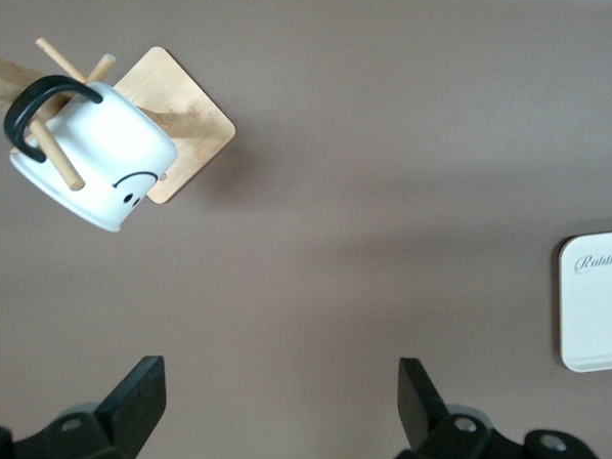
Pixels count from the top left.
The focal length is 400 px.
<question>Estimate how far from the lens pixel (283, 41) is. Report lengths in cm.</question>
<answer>55.1 centimeters</answer>
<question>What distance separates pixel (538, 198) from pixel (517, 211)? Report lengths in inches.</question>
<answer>1.5 inches</answer>
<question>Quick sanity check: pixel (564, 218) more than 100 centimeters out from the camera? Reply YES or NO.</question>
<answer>NO</answer>
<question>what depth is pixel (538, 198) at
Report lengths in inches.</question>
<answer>23.2 inches</answer>
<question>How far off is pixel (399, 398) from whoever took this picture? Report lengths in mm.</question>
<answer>146 millimeters</answer>
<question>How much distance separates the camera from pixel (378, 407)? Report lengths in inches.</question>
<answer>25.2 inches</answer>
